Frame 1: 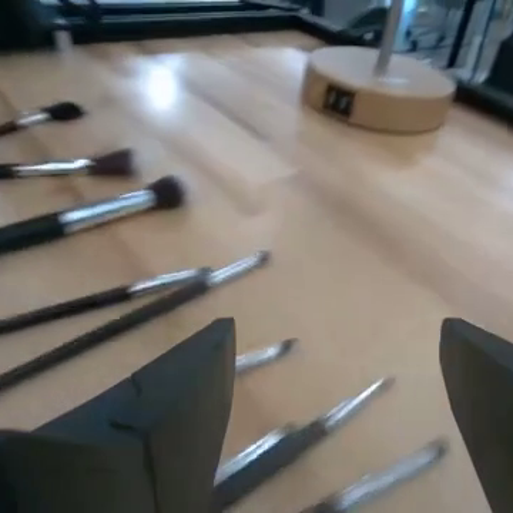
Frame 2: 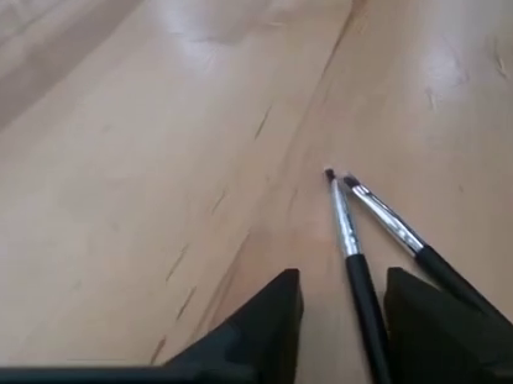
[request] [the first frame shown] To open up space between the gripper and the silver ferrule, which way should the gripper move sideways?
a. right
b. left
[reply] a
